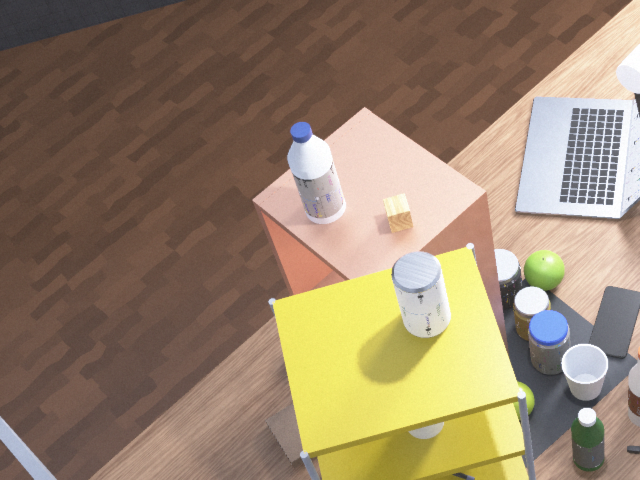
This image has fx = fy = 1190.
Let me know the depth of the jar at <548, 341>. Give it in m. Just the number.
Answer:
2.21
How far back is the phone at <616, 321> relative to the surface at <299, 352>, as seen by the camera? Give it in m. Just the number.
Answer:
0.67
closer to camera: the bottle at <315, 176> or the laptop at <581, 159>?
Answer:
bottle
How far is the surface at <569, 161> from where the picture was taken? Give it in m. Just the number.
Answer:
2.58
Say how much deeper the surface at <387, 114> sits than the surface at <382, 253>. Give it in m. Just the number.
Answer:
2.12
